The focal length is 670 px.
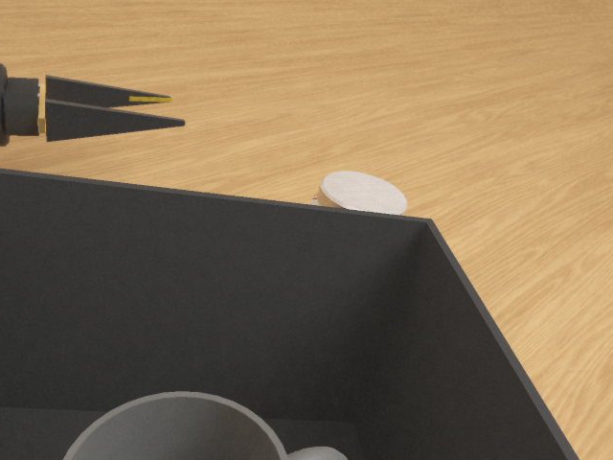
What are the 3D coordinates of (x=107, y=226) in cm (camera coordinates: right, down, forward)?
(-10.8, -0.2, 36.3)

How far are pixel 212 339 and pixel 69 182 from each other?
13.4cm

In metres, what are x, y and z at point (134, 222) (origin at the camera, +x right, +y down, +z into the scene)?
(-0.094, -0.004, 0.365)

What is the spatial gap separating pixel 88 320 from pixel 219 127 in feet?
1.717

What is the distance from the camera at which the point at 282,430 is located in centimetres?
45.6

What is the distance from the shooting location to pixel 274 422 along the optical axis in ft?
1.512

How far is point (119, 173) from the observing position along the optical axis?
71.7 centimetres

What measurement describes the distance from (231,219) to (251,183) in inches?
15.58

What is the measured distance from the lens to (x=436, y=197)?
0.844 meters

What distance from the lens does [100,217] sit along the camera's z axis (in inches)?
14.15

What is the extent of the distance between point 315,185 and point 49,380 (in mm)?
446

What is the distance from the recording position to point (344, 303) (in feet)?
1.373

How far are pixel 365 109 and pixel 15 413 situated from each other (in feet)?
2.542

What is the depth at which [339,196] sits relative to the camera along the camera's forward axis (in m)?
0.506

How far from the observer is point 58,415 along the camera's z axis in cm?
42.4

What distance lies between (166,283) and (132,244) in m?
0.032

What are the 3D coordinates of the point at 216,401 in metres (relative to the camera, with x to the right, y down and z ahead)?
(-0.037, 0.071, 0.278)

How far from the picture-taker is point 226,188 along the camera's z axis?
743 millimetres
